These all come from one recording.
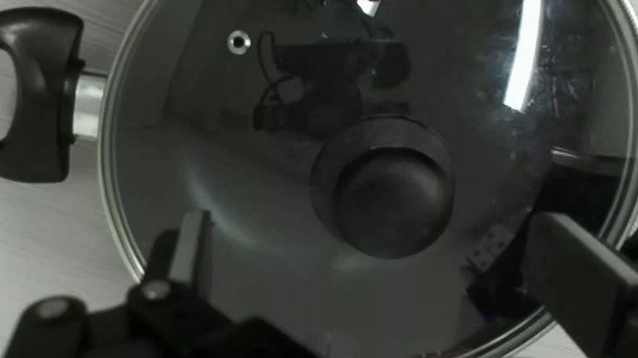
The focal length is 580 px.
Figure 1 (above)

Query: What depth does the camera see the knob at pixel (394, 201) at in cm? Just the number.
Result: 23.8
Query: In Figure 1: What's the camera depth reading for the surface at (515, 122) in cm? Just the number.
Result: 26.5
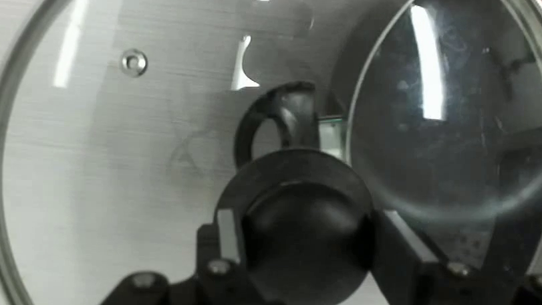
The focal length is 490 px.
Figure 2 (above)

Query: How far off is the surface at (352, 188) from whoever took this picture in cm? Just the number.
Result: 16.9
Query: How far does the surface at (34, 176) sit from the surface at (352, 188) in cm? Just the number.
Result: 36.5
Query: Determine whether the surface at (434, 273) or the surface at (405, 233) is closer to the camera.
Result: surface at (434, 273)
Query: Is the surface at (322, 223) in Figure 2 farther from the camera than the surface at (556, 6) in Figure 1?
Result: no
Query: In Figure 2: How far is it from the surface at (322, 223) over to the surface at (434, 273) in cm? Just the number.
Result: 3.9
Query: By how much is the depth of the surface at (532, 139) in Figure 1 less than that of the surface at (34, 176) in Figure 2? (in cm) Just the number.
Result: 16.8
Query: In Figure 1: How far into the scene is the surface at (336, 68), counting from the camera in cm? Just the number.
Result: 25.8
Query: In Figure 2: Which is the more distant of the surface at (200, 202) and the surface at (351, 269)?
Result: surface at (200, 202)
